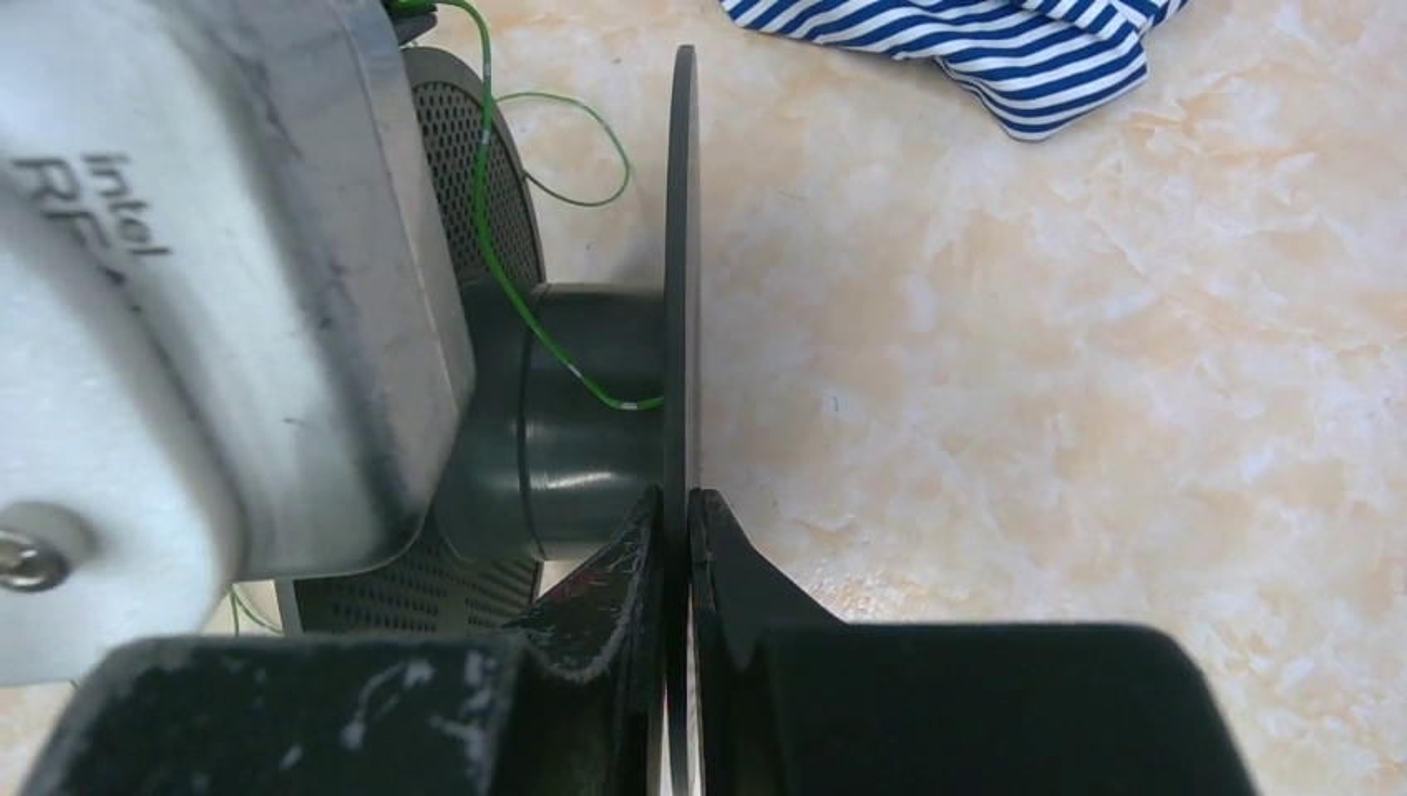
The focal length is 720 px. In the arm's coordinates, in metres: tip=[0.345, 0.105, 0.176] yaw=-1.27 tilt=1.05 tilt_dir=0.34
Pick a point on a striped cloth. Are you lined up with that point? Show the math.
Striped cloth: at (1047, 57)
Going straight down, the gripper lands at: (715, 516)
Gap right in the image ≈ 0.137 m
Gap up in the image ≈ 0.182 m
Image right, in the arm's axes = (cos(yaw), sin(yaw)) = (cos(-1.27), sin(-1.27)) = (0.296, -0.955)
Image up, in the arm's axes = (-sin(yaw), cos(yaw)) = (0.955, 0.296)
Move = gap right * image right + gap up * image up = 0.137 * (0.296, -0.955) + 0.182 * (0.955, 0.296) = (0.214, -0.077) m
Target = tip + move = (0.345, 0.105) + (0.214, -0.077) = (0.559, 0.028) m
Distance to move = sqrt(0.214^2 + (-0.077)^2) = 0.227 m
Lined up (within 0.02 m)? 0.227 >= 0.02, so no
